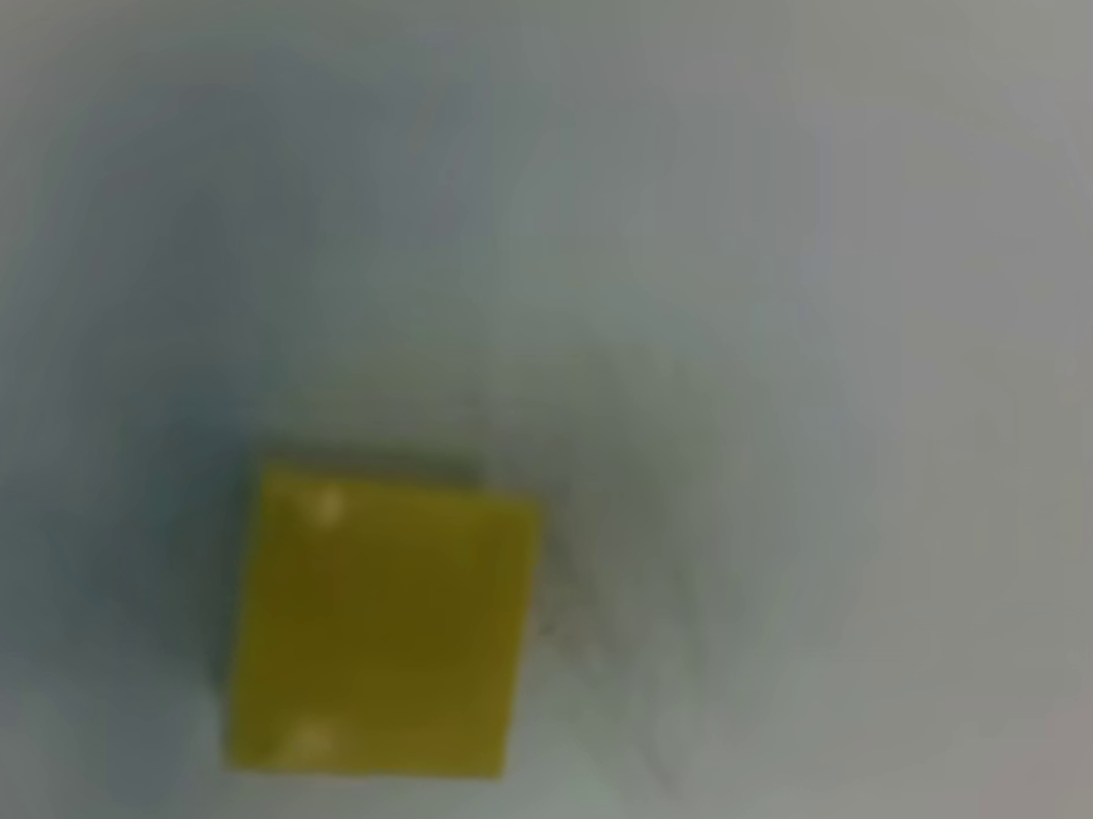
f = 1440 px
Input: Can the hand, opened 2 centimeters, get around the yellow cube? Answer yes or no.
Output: no
